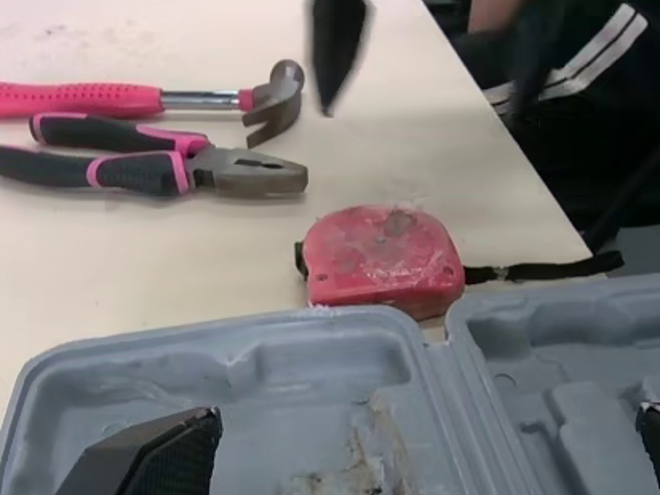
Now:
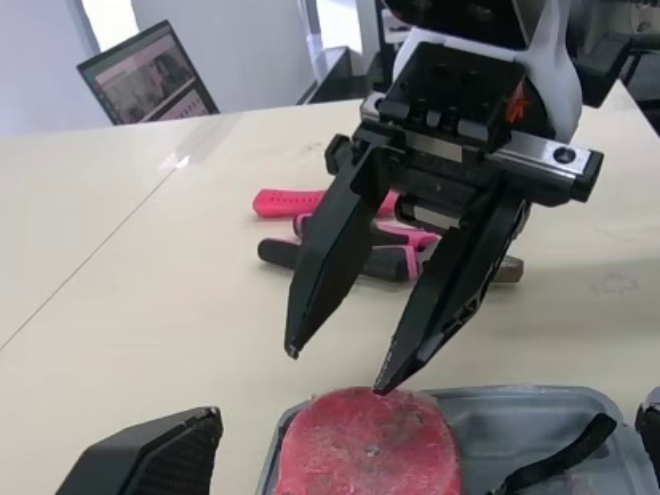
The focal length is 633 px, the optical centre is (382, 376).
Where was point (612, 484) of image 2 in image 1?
[416, 412]
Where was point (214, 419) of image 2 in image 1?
on the gripper
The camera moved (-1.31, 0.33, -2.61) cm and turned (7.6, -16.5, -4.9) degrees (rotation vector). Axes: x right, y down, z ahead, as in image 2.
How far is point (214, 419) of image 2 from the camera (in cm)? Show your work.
Match in image 1: it moves with the camera, so can't triangulate
Depth: about 10.0 cm
